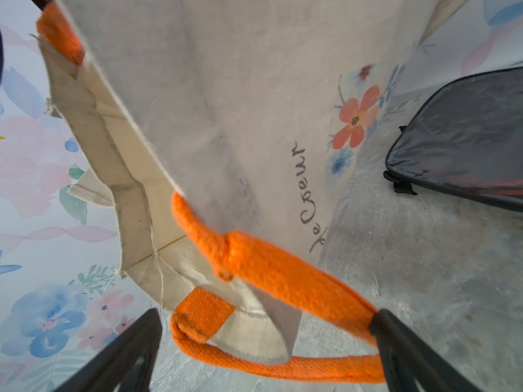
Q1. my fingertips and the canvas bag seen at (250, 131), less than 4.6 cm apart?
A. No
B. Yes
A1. A

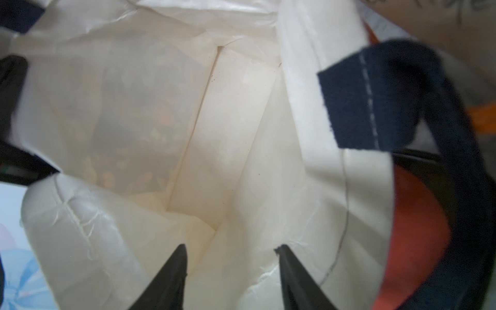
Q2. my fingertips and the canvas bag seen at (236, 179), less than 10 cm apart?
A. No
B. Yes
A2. A

